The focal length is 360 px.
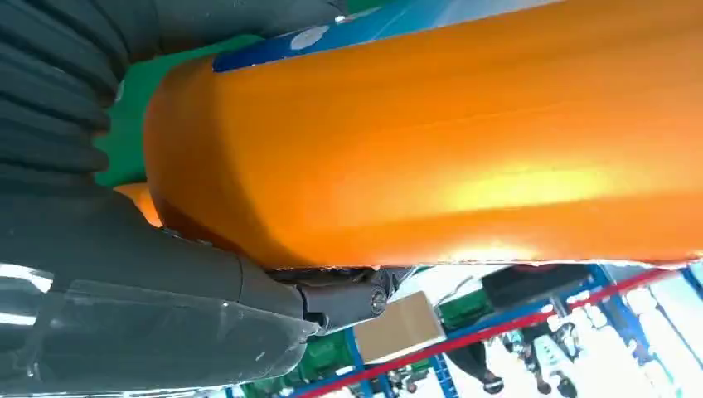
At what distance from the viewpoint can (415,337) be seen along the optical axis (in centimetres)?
89.0

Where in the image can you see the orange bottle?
[432, 141]

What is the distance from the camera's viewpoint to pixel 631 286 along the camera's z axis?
187.5 cm

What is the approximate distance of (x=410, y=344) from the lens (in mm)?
886
